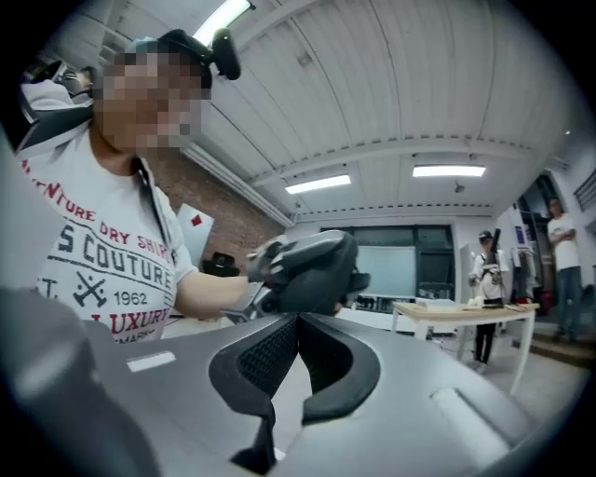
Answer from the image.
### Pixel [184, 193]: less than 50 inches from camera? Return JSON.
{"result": false}

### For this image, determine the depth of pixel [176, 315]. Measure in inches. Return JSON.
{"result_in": 50.4}

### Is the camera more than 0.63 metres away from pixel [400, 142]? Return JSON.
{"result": true}

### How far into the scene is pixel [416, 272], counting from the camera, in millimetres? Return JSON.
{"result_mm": 2281}

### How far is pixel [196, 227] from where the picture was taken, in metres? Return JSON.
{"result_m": 1.833}

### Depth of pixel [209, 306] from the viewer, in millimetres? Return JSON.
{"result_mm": 217}

